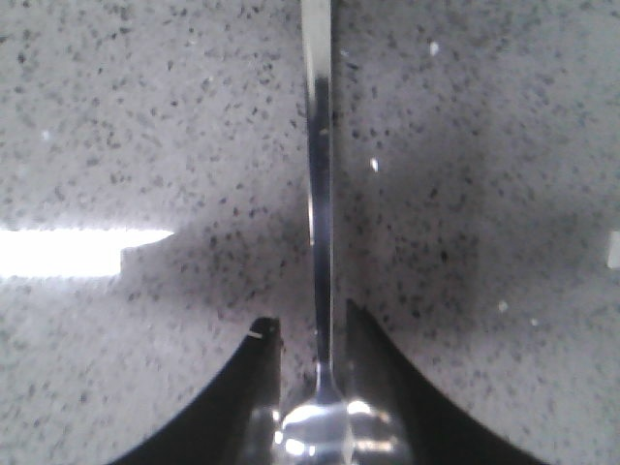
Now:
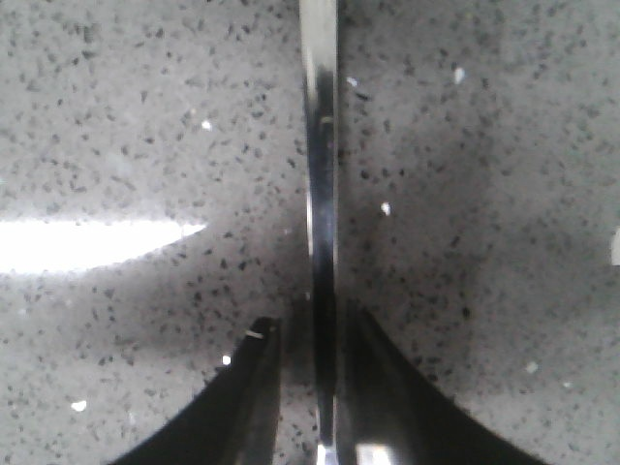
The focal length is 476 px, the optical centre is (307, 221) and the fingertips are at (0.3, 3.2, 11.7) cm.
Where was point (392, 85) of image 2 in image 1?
[378, 57]
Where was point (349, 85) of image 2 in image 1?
[341, 57]
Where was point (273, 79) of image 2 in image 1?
[278, 51]
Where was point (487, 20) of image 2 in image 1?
[456, 2]
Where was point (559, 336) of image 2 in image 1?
[525, 278]
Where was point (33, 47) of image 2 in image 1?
[79, 24]
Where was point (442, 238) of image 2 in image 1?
[422, 190]
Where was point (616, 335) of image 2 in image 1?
[576, 277]
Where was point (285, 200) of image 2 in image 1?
[288, 155]
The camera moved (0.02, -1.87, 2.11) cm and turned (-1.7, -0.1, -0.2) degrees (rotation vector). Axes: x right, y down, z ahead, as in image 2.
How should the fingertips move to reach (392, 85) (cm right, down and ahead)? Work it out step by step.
In image 1: (378, 57)
Lens distortion: small
Corrected for the turn = (378, 57) rotated by (1.7, 0.1, 0.2) degrees = (380, 41)
Parallax in y = 41 - 85 = -44 px
Pixels from centre = 41 - 221 = -180 px
Depth = (focal length * move down - pixels from centre * move ahead) / parallax = (476 * (-1.87) - (-180) * 2.11) / (-44) = (-890.12 - (-379.8)) / (-44) = -510.32 / (-44) = 11.6 cm
Right of the camera = (x - centre x) * depth / focal length = (392 - 307) * 11.6 / 476 = 2.1 cm
Down from the camera = (y - centre y) * depth / focal length = (85 - 221) * 11.6 / 476 = -3.3 cm
Offset = (right, down, depth) - fingertips = (2.1, -3.3, 11.6) - (0.3, 3.2, 11.7) = (1.8, -6.5, -0.1) cm
If I closed now, would that point be between the fingertips? no
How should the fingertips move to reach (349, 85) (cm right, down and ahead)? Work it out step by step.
In image 1: (341, 57)
Lens distortion: small
Corrected for the turn = (341, 57) rotated by (1.7, 0.1, 0.2) degrees = (343, 41)
Parallax in y = 41 - 85 = -44 px
Pixels from centre = 41 - 221 = -180 px
Depth = (focal length * move down - pixels from centre * move ahead) / parallax = (476 * (-1.87) - (-180) * 2.11) / (-44) = (-890.12 - (-379.8)) / (-44) = -510.32 / (-44) = 11.6 cm
Right of the camera = (x - centre x) * depth / focal length = (349 - 307) * 11.6 / 476 = 1.0 cm
Down from the camera = (y - centre y) * depth / focal length = (85 - 221) * 11.6 / 476 = -3.3 cm
Offset = (right, down, depth) - fingertips = (1.0, -3.3, 11.6) - (0.3, 3.2, 11.7) = (0.7, -6.5, -0.1) cm
If I closed now, would that point be between the fingertips? no
